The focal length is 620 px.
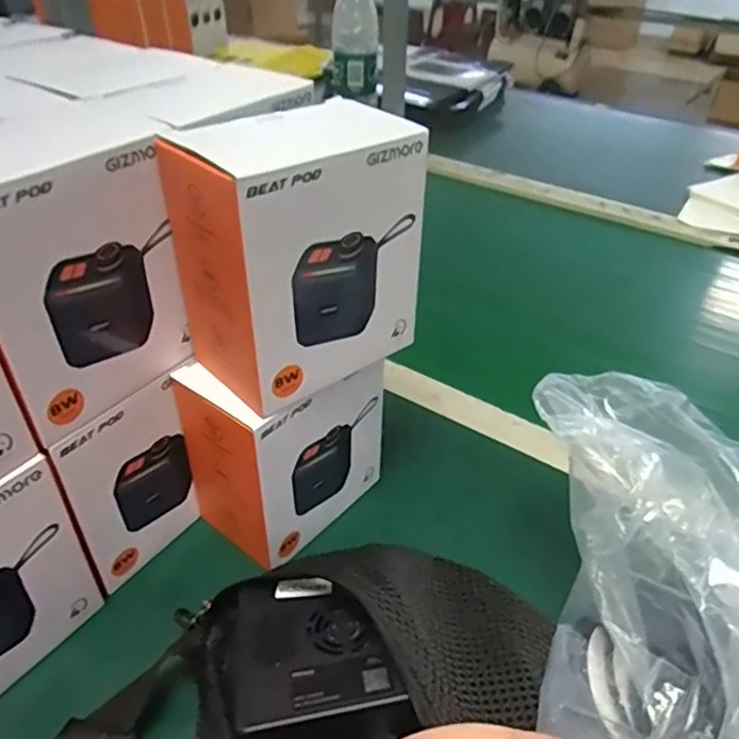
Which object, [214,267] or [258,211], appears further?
[214,267]

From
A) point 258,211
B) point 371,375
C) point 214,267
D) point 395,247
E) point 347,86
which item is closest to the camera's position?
point 258,211

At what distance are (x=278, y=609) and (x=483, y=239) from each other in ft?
1.642

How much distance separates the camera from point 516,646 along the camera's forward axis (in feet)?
0.884

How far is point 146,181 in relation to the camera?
0.848 feet

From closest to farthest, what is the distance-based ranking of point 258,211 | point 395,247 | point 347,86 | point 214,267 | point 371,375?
point 258,211 < point 214,267 < point 395,247 < point 371,375 < point 347,86

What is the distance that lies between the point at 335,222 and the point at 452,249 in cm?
41.9

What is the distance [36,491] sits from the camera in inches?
10.49

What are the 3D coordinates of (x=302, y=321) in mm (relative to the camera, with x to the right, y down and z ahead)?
(-29, -21, 272)

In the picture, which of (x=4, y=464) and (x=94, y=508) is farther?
(x=94, y=508)

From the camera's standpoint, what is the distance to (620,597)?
26.0 cm

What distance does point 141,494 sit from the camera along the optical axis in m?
0.327

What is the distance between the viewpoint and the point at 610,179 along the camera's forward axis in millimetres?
1104

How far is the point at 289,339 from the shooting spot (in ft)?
0.888

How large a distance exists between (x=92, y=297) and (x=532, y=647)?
0.795 ft

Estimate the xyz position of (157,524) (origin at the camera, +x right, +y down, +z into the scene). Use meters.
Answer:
(-0.119, 0.087, 0.348)

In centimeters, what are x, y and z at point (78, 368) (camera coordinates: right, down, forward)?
(-12.4, 0.0, 26.5)

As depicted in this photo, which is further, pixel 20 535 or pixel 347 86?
pixel 347 86

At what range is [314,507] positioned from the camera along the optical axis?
354 millimetres

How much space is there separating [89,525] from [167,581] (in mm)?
73

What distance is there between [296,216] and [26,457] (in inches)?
5.90

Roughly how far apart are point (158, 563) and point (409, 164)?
258 millimetres

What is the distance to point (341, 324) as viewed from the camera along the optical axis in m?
0.289
